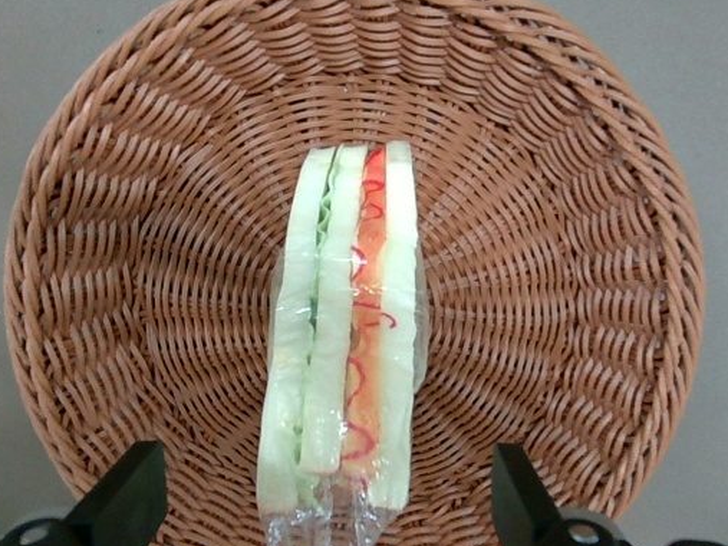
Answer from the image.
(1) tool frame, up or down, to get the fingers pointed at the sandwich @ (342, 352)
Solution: Up
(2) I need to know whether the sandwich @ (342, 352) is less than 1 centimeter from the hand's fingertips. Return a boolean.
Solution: False
